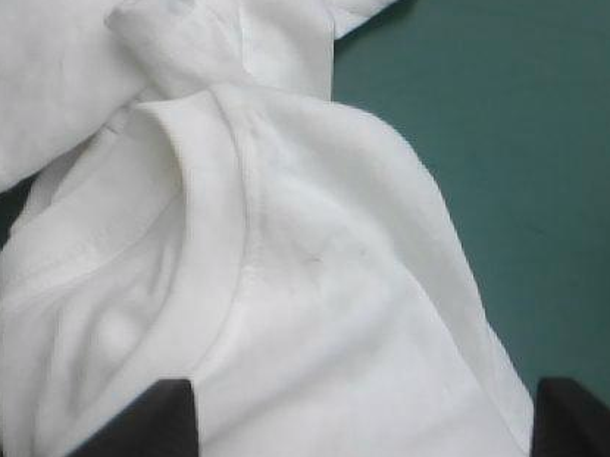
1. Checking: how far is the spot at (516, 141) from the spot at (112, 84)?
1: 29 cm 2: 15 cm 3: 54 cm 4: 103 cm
2
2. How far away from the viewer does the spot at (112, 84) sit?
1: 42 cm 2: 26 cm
2
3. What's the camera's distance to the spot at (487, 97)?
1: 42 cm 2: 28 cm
2
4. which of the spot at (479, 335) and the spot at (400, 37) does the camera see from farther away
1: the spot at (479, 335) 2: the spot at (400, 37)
2
